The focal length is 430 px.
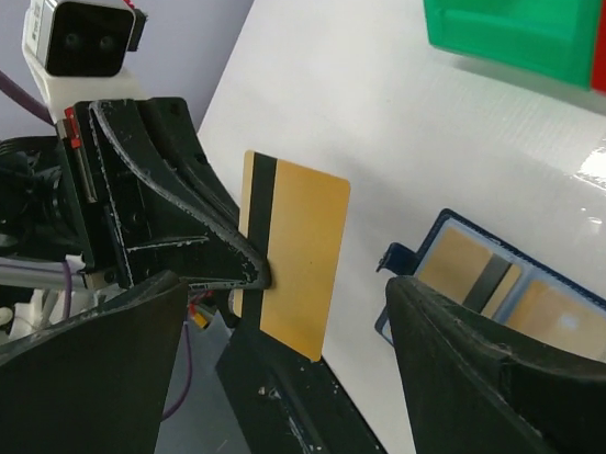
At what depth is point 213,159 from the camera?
610 millimetres

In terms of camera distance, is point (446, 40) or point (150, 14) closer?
point (446, 40)

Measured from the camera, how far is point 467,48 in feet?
0.895

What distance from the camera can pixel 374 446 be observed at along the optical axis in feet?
1.005

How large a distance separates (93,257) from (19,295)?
4.524 feet

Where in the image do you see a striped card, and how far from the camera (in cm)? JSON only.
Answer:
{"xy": [293, 253], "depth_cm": 17.6}

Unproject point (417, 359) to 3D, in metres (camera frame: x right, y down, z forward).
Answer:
(0.031, 0.035, 0.114)

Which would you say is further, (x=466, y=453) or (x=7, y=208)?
(x=7, y=208)

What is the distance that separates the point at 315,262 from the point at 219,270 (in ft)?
0.166

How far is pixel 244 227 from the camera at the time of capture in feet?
0.625

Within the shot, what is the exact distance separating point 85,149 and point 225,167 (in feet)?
1.243

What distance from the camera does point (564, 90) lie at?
0.252m

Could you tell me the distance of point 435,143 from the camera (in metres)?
0.316

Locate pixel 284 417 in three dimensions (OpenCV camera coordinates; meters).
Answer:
(-0.016, 0.172, 0.382)

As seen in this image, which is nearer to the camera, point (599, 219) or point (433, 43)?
point (599, 219)

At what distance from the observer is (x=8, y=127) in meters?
0.604

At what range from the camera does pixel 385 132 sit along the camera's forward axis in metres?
0.358

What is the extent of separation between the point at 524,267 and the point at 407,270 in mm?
79
